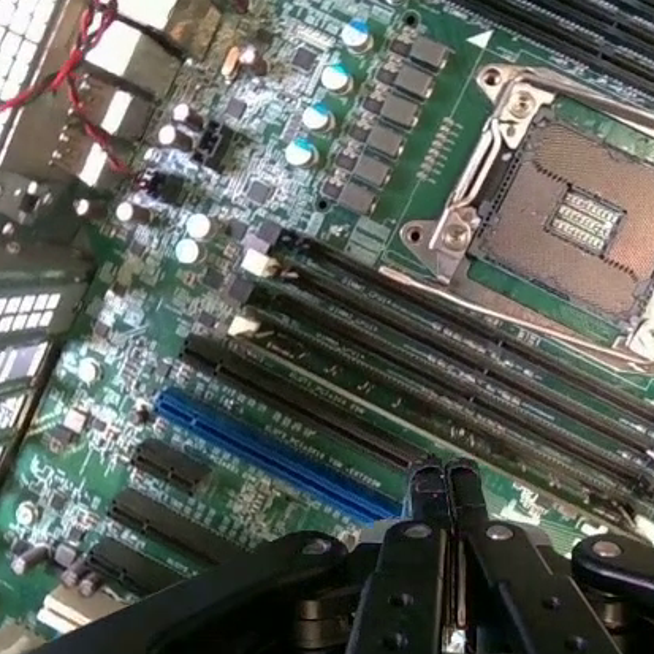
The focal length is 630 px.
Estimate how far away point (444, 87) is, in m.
0.202
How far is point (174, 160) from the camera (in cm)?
21.1
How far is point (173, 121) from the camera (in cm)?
20.9
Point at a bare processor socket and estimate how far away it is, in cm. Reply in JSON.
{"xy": [581, 222], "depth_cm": 20.0}
